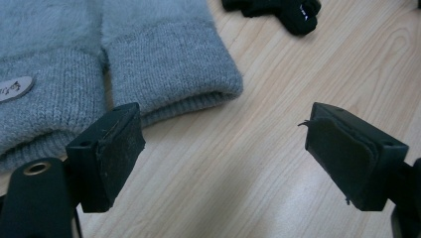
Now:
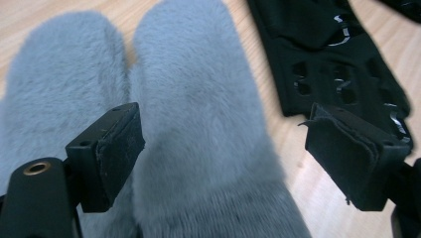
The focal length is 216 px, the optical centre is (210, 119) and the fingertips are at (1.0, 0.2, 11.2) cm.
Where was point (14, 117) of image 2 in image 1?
out of view
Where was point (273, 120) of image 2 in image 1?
[217, 14]
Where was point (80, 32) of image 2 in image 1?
out of view
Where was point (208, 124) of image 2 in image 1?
out of view
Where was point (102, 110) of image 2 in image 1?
out of view
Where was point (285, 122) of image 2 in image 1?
[226, 15]
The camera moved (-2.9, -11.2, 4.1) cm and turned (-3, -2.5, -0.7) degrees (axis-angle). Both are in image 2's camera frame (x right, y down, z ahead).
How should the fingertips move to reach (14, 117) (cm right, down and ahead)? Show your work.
Same point in image 1: out of view, so can't triangulate
Depth by eye ≈ 11.9 cm
Right of the camera = (x − centre x) × depth / focal length = (14 − 210) × 11.9 / 216 = -10.8 cm
Down from the camera = (y − centre y) × depth / focal length = (117 − 119) × 11.9 / 216 = -0.1 cm
Offset = (right, down, depth) − fingertips = (-10.8, -0.1, 11.9) − (1.0, 0.2, 11.2) = (-11.8, -0.3, 0.7) cm
Between the fingers? no
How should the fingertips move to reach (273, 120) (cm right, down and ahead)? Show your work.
Same point in image 1: (217, 14)
Lens distortion: small
Without the rotation = (217, 14) rotated by (3, 2.5, 0.7) degrees = (228, 0)
Parallax in y = 0 − 120 = -120 px
Pixels from centre = 0 − 119 = -119 px
Depth = (focal length × move down − pixels from centre × move ahead) / parallax = (216 × (-11.2) − (-119) × 4.1) / (-120) = (-2419.2 − (-487.9)) / (-120) = -1931.3 / (-120) = 16.1 cm
Right of the camera = (x − centre x) × depth / focal length = (273 − 210) × 16.1 / 216 = 4.7 cm
Down from the camera = (y − centre y) × depth / focal length = (120 − 119) × 16.1 / 216 = 0.1 cm
Offset = (right, down, depth) − fingertips = (4.7, 0.1, 16.1) − (1.0, 0.2, 11.2) = (3.7, -0.1, 4.9) cm
Between the fingers? no
